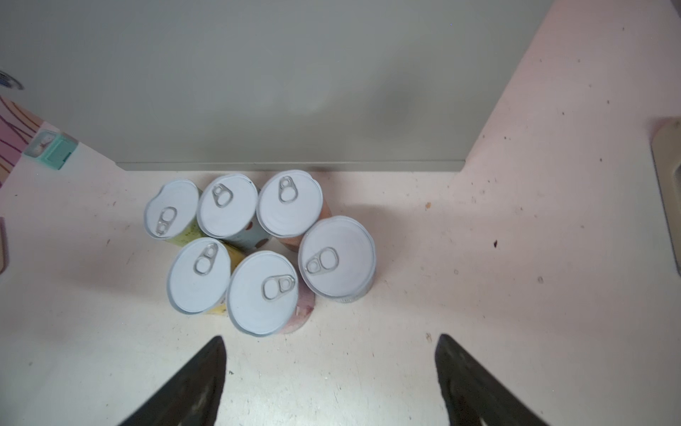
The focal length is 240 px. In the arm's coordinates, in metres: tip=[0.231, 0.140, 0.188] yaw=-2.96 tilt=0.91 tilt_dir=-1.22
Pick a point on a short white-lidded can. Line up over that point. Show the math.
Short white-lidded can: pixel (337, 255)
Spot straight below the gripper: (359, 334)
Offset right in the image: about -0.012 m
Offset up in the image: about 0.066 m
Image right, in the arm's axes = (cos(yaw), sin(yaw)) = (cos(-2.96), sin(-2.96)) = (-0.984, -0.181)
Image up, in the arm's axes = (-sin(yaw), cos(yaw)) = (0.181, -0.984)
Move = offset right * image right + offset up * image up = -0.012 * (-0.984, -0.181) + 0.066 * (0.181, -0.984) = (0.024, -0.063) m
New position = tip + move = (0.231, 0.140) + (0.024, -0.063) = (0.255, 0.077) m
Distance to move = sqrt(0.024^2 + (-0.063)^2) = 0.067 m
Lined up before the move (within 0.02 m)? 0.067 >= 0.02, so no
